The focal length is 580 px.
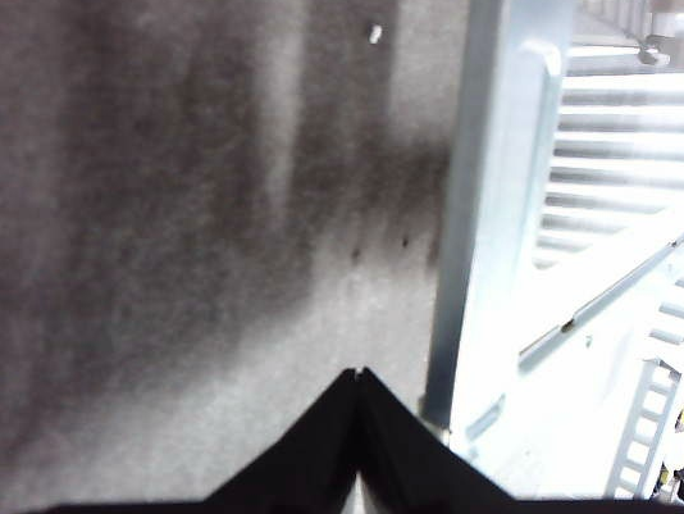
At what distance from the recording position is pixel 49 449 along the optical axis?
0.329ft

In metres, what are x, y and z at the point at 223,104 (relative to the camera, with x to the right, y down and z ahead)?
(-0.022, -0.028, 0.109)

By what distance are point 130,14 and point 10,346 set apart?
0.177ft

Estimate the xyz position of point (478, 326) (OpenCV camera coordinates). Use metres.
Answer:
(0.031, 0.016, 0.130)

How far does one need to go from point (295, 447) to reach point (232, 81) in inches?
2.62

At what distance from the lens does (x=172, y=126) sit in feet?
0.334

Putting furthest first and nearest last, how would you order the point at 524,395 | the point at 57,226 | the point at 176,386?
the point at 524,395
the point at 176,386
the point at 57,226

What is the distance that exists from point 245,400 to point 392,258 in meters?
0.062

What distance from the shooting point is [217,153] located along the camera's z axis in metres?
0.111

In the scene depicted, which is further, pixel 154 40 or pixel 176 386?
pixel 176 386

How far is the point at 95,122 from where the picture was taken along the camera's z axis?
3.58 inches

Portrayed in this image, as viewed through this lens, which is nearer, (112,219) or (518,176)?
(112,219)

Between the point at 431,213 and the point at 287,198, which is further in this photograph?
the point at 431,213

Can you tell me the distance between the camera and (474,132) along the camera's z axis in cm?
11.5

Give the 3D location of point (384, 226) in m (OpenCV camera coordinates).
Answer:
(0.012, -0.009, 0.165)

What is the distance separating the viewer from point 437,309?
12.7 cm

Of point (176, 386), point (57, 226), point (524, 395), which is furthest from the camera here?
point (524, 395)

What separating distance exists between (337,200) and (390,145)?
0.079 feet

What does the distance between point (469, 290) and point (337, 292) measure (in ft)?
0.142

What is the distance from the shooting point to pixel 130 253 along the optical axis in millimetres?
102

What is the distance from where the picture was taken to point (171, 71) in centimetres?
9.9

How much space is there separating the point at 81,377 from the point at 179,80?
54 millimetres

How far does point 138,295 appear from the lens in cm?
10.6
